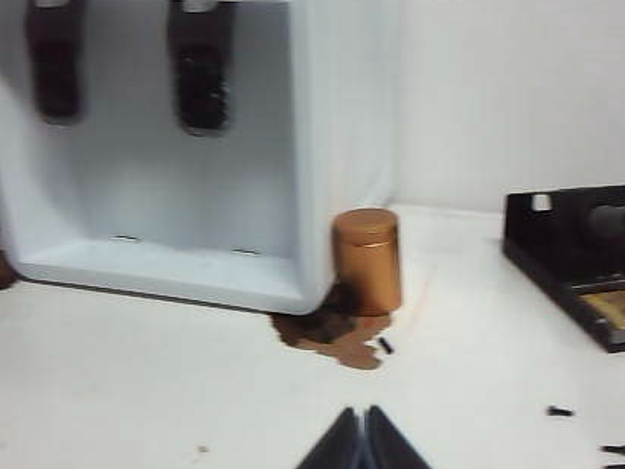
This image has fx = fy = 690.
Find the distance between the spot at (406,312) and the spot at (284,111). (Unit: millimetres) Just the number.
169
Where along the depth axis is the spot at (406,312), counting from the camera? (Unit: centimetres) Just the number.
50.4
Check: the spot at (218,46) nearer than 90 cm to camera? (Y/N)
Y
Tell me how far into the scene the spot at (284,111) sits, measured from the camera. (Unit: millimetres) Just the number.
474
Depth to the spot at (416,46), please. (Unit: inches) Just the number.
26.1
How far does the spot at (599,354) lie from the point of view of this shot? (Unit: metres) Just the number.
0.447
